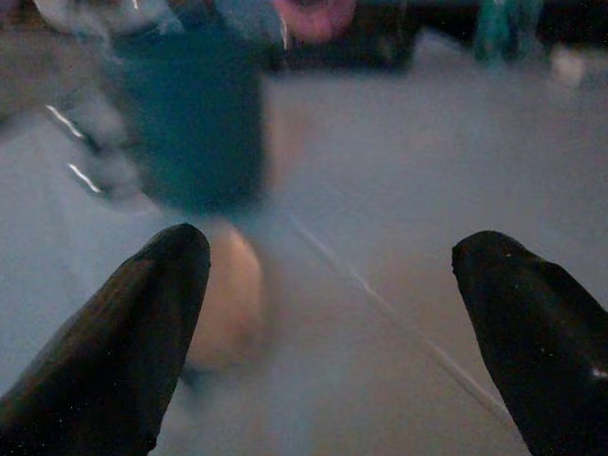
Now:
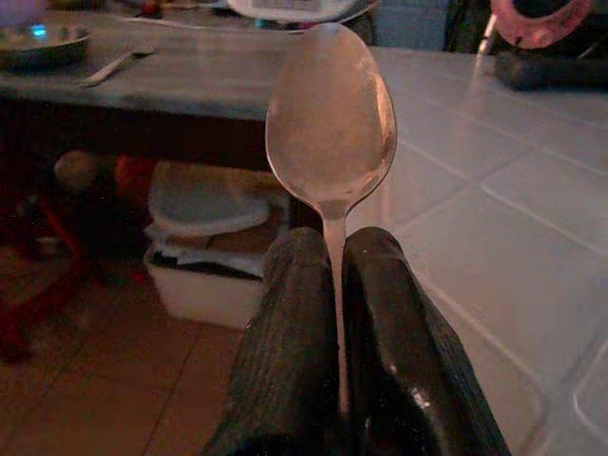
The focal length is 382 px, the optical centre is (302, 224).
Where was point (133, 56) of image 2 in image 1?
out of view
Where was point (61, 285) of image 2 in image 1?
out of view
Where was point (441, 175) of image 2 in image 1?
[51, 165]
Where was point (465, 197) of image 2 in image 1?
[44, 184]
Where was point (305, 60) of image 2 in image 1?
out of view
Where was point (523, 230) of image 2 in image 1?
[53, 211]
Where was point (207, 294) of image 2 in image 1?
hidden
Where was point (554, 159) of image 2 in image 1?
hidden
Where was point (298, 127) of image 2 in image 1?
out of view
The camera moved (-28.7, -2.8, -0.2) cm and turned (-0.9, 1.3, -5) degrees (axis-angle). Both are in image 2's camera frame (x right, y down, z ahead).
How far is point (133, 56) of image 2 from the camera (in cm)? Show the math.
Same point in image 1: out of view, so can't triangulate
Depth by eye ~ 49.3 cm
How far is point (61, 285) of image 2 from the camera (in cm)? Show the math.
Same point in image 1: out of view, so can't triangulate
Depth by eye ~ 94.9 cm
